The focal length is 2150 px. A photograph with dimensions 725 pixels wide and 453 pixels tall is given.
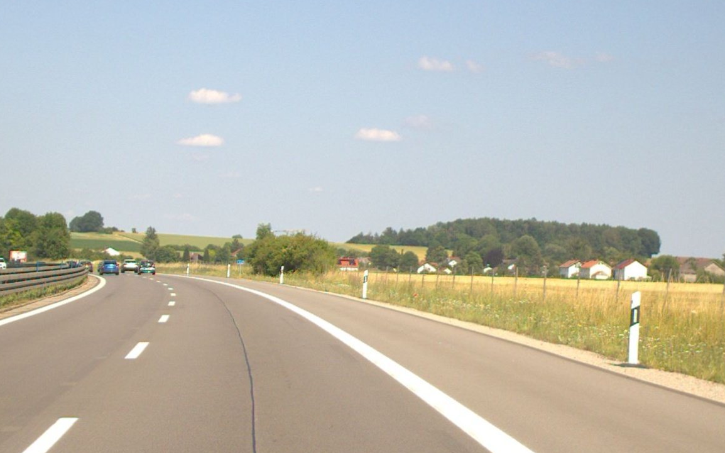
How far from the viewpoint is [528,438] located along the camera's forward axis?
17910mm

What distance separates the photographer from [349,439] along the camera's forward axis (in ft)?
58.5

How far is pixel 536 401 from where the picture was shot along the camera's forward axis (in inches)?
883

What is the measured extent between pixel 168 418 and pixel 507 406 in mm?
3570

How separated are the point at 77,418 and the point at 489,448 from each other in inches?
178

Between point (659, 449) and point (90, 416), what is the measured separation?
5.58 meters

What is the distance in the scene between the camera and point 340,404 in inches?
854

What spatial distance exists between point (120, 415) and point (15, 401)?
7.41ft

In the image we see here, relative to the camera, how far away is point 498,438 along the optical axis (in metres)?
17.9

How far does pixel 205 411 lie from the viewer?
20895mm

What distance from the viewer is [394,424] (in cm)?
1937

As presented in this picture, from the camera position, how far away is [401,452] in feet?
54.4

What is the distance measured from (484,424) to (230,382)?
6744mm

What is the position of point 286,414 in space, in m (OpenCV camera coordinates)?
(-0.72, 1.77, 20.25)

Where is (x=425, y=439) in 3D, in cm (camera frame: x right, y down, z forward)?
(52, 175, 1779)

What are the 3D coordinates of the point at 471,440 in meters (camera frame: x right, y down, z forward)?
(0.90, 1.75, 17.77)

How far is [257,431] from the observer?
18.5 metres
